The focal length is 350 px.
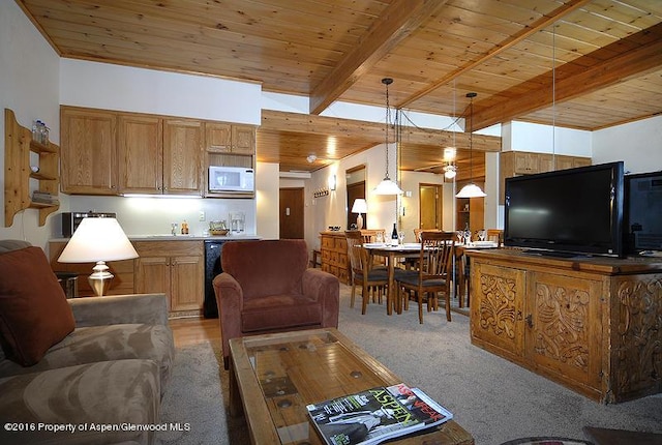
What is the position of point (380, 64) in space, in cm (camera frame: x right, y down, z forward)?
(56, -179, 393)

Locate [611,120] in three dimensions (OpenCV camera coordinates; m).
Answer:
(4.87, -1.77, 6.00)

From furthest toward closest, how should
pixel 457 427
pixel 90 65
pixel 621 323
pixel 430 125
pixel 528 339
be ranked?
pixel 430 125, pixel 90 65, pixel 528 339, pixel 621 323, pixel 457 427

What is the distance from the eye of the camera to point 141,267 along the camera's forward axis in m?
3.71

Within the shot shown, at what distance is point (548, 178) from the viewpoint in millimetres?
2584

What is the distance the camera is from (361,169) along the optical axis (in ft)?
22.4

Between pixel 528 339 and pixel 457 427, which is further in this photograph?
pixel 528 339

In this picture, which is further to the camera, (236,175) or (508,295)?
(236,175)

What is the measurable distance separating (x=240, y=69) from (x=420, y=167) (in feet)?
17.0

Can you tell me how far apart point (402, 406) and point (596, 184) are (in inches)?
79.9

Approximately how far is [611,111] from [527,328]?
5.01 meters

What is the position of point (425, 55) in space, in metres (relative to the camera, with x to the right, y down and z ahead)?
(1.01, -1.79, 3.70)

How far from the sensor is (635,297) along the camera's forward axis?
80.4 inches

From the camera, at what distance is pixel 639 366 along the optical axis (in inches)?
81.5

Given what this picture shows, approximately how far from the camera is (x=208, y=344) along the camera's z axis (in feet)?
10.0

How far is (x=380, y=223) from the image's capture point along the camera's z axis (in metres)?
6.10

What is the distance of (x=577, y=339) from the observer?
7.03 feet

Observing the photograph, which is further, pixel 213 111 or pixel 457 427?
pixel 213 111

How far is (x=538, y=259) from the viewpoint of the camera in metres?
2.38

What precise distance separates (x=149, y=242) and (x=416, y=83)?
374 cm

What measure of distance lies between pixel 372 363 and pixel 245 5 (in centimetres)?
288

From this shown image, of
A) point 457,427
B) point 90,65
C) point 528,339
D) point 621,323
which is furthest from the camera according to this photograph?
point 90,65

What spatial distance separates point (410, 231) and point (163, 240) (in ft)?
20.5
